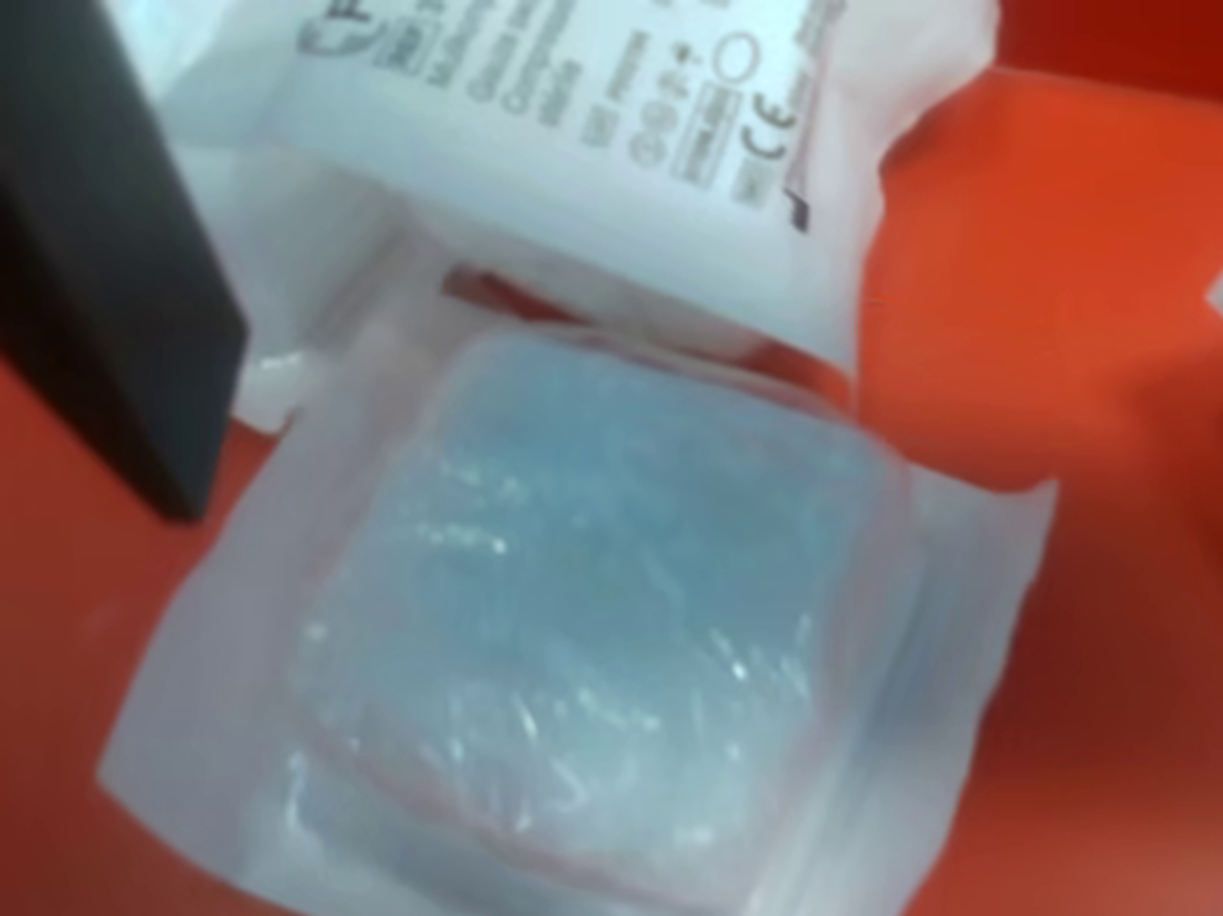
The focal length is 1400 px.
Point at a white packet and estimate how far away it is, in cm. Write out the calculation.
Location: (310, 767)
Edge pixels: (248, 492), (945, 838)
Size in the image = sqrt((945 - 248)**2 + (838 - 492)**2) = 778 px
True size ~ 8.3 cm
Depth = focal length * true size / size in the image = 1400 * 8.3 / 778 = 14.9 cm
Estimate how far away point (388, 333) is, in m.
0.165
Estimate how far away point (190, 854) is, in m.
0.142
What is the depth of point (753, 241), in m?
0.145
